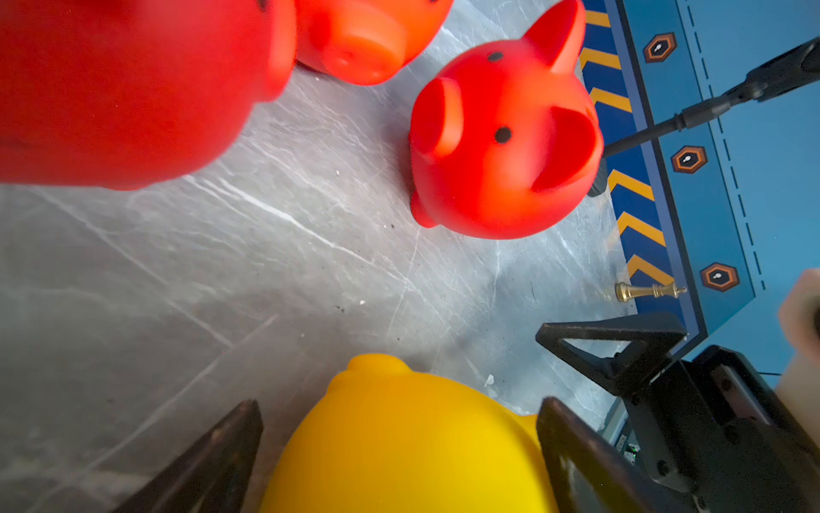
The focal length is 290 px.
- From the camera, how far is the yellow plastic piggy bank in meters?
- Around 0.08 metres.
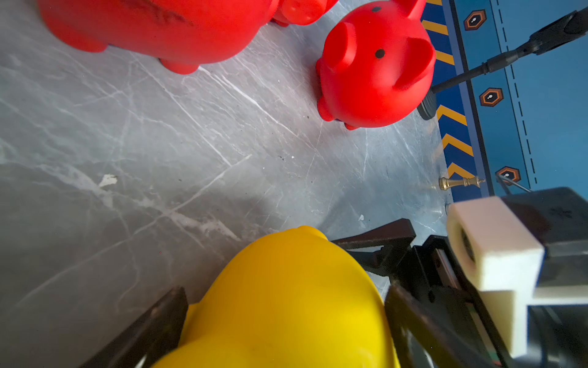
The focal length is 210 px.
- From the camera, how far is the yellow plastic piggy bank in meters?
- Around 0.08 metres.
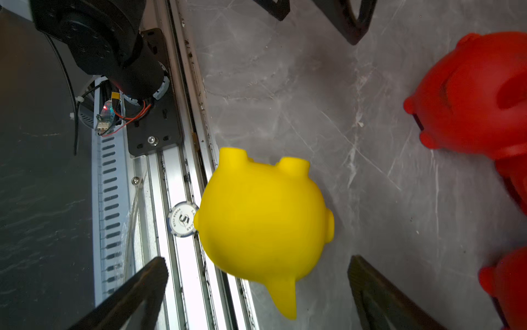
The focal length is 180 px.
- From the camera, how far is the yellow piggy bank at pixel (264, 221) in meters?
- Around 0.13 metres.
